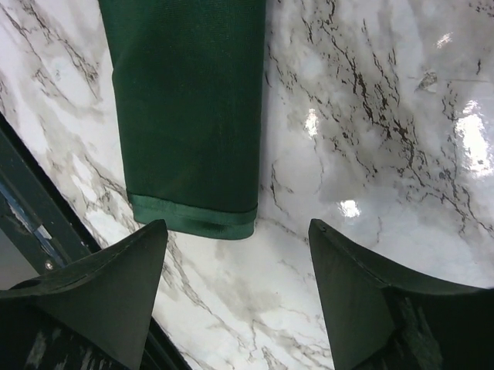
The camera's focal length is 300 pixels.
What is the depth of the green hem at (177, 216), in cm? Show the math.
True span ~ 7.4 cm
Endpoints: (133, 212), (253, 224)
Span in the image = sqrt((253 - 133)**2 + (224 - 212)**2) = 121 px
Depth = focal length * true span / span in the image = 300 * 7.4 / 121 = 18.3 cm
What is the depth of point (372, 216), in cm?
15.3
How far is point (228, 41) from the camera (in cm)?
12.4
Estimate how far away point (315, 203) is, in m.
0.163
